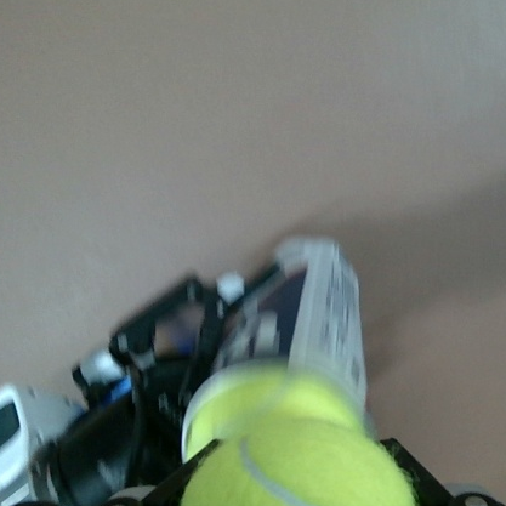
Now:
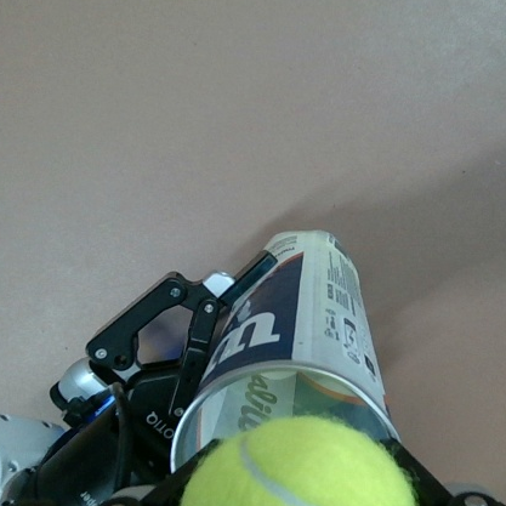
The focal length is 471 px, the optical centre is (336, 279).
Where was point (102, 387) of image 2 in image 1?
[120, 374]
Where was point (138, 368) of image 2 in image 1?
[154, 360]
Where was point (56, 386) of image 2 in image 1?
[79, 369]
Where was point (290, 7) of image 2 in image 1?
[312, 35]
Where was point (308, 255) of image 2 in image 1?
[312, 269]
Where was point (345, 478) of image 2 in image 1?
moved
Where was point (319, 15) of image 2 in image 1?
[338, 43]
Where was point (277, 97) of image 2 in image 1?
[294, 117]
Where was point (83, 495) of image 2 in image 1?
[100, 468]
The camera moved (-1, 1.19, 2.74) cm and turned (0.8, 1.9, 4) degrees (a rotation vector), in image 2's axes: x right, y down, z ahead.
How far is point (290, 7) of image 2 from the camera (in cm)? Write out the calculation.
In image 1: (312, 35)
Lens distortion: small
Corrected for the turn = (312, 35) rotated by (-0.8, -1.9, -4) degrees = (280, 45)
Parallax in y = 45 − 7 = 38 px
Pixels from centre = 45 − 279 = -234 px
Depth = (focal length × move down − pixels from centre × move ahead) / parallax = (471 × 1.19 − (-234) × 2.74) / 38 = (560.49 − (-641.16)) / 38 = 1201.65 / 38 = 31.6 cm
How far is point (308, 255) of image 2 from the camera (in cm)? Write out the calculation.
In image 1: (312, 269)
Lens distortion: small
Corrected for the turn = (312, 269) rotated by (-0.8, -1.9, -4) degrees = (296, 278)
Parallax in y = 278 − 255 = 23 px
Pixels from centre = 278 − 279 = -1 px
Depth = (focal length × move down − pixels from centre × move ahead) / parallax = (471 × 1.19 − (-1) × 2.74) / 23 = (560.49 − (-2.74)) / 23 = 563.23 / 23 = 24.5 cm
